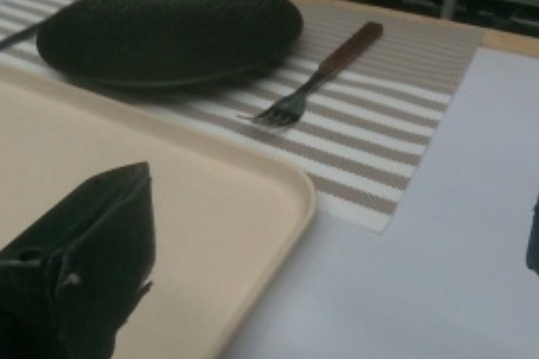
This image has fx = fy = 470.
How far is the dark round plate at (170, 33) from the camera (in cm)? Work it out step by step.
True span ≈ 20.2 cm
Opposite edges: (37, 47), (301, 20)
Apparent span = √((301 − 37)² + (47 − 20)²) = 265 px
Depth = focal length × true span ÷ apparent span = 470 × 20.2 ÷ 265 = 35.8 cm
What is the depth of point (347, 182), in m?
0.26
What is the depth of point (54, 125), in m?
0.30
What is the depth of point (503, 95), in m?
0.34
